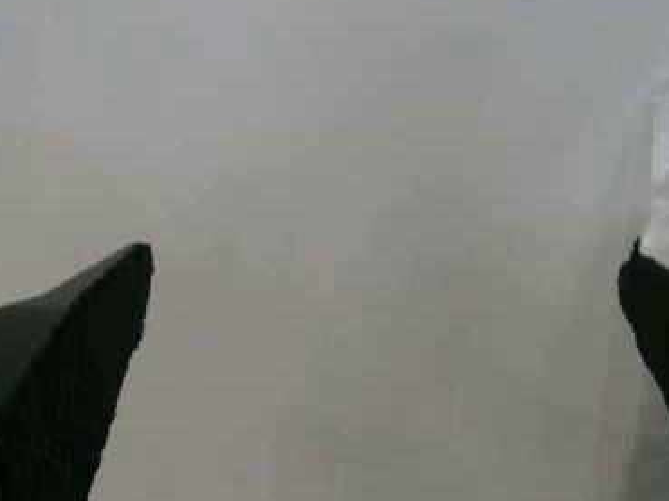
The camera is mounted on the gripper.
> How far away from the viewer does the point at column 485, row 359 sit? Measure in m.
Estimated at 0.477m.
> What depth would a depth sensor at the camera report for the point at column 202, row 211? Measure in m.
It's roughly 0.479m from the lens.
> camera to the point at column 494, row 114 distance pls
Measure in m.
0.434m.
> Depth of the point at column 118, row 36 from the viewer? Measure in m.
Looks like 0.454m.
> What's the distance from my viewpoint to the point at column 650, row 233? Measure in m.
About 0.409m from the camera.
